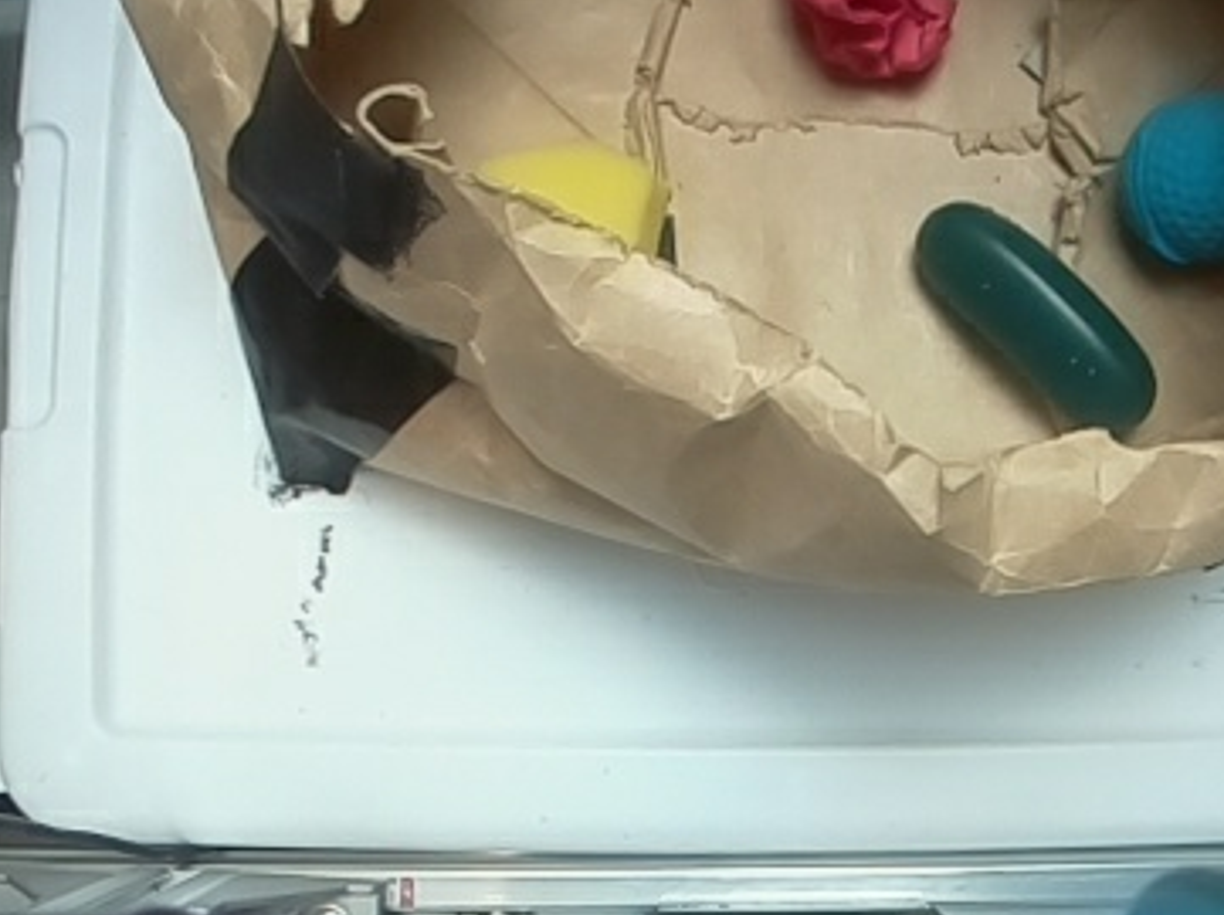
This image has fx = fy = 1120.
- camera range to the plastic pickle: 265 mm.
- Euclidean distance the white plastic lid seen at (774, 686) to the textured blue ball seen at (1205, 174): 160 mm.
- the plastic pickle measured width: 26 mm.
- the plastic pickle size along longest axis: 72 mm.
- camera depth of the white plastic lid: 284 mm.
